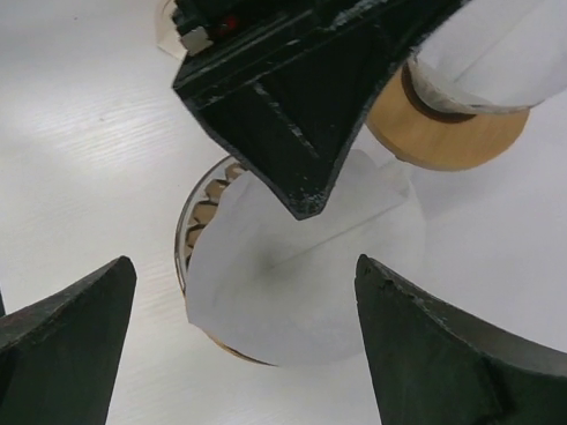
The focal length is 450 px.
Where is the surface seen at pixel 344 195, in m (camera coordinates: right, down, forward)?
(0.030, -0.008, 0.227)

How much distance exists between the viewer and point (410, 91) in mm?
298

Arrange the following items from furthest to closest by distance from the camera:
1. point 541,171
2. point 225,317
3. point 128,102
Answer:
point 541,171
point 128,102
point 225,317

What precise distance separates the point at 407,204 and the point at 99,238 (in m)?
0.289

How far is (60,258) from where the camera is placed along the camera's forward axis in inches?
15.43

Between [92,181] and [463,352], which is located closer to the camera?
[463,352]

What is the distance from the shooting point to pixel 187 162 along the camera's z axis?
424 mm

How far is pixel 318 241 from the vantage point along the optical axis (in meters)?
0.221

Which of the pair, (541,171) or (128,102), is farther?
(541,171)

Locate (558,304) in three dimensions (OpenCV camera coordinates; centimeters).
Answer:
(25.4, 8.5, 43.2)

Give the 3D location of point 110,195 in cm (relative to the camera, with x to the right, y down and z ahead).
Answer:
(-16.0, -1.5, 40.9)

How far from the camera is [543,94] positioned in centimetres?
24.3

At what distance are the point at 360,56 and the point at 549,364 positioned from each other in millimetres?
99

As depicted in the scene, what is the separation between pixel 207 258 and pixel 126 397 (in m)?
0.238

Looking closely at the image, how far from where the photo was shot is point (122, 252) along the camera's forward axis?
0.399 meters

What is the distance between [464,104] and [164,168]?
0.892 feet

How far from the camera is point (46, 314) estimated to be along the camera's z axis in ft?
0.298

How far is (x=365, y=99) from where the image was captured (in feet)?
0.491

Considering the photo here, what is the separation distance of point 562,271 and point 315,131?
0.384 meters

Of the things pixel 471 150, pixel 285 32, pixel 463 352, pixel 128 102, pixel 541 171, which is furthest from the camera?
pixel 541 171

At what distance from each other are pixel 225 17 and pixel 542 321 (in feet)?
1.361

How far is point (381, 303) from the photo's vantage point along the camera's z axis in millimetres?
123

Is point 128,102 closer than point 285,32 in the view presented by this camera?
No
